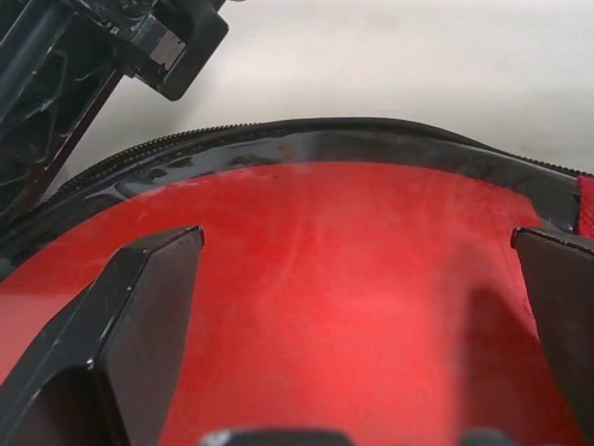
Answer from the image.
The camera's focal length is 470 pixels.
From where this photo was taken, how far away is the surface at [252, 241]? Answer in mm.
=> approximately 121 mm
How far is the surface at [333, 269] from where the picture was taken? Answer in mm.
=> approximately 113 mm
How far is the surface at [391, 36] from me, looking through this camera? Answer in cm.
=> approximately 22.1 cm
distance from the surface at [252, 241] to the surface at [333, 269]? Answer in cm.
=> approximately 2.2 cm
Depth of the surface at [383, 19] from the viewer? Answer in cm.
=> approximately 23.3 cm
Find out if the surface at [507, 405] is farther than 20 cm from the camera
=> no
